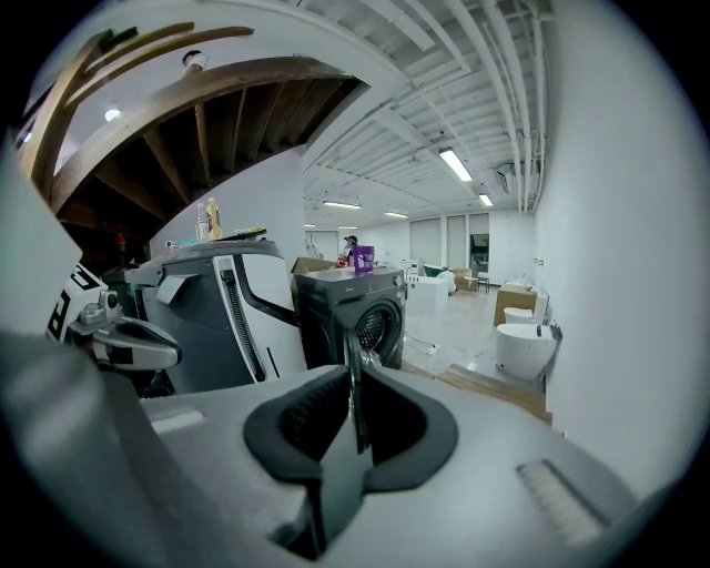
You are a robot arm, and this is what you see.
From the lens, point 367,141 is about 2.0 m away.
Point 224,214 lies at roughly 1.4 m from the camera.
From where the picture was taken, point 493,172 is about 2.4 m away.
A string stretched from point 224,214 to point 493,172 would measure 4.5 m.
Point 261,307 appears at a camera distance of 0.7 m.
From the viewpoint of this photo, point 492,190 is 3.2 m away.
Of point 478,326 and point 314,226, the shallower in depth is point 478,326.
